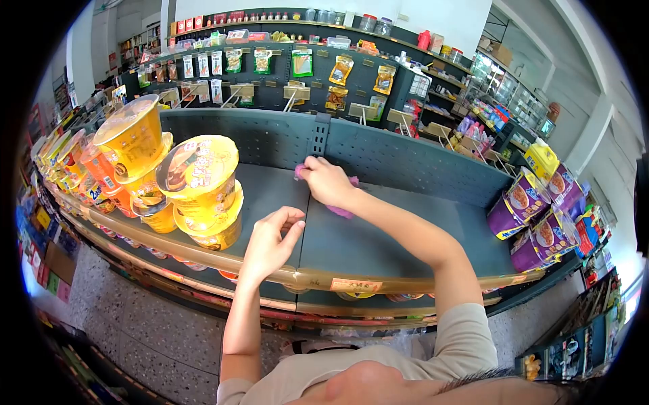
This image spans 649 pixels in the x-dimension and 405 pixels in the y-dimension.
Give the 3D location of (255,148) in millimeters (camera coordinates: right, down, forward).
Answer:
(-199, -144, 483)

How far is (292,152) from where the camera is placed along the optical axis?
0.48 meters

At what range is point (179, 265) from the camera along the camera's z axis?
53.8cm

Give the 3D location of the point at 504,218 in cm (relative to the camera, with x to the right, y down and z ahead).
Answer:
(52.0, 3.8, 47.4)

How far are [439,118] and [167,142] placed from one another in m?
3.99

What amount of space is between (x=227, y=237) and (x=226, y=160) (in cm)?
13.8

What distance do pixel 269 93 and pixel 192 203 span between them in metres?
1.74

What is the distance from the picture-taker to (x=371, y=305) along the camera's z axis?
0.63 meters

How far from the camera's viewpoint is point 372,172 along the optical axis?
0.51 meters

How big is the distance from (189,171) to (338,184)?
0.26m

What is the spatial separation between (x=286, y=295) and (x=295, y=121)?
483 millimetres

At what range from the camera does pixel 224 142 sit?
0.930ft

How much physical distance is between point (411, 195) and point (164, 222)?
23.84 inches

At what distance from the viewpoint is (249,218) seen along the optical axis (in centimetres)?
40.0

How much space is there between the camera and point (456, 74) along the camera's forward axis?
9.047ft

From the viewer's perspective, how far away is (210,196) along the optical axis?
0.24m

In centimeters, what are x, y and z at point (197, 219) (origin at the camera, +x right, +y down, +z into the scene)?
(-21.5, 2.2, 27.6)

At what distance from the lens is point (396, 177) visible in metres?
0.52
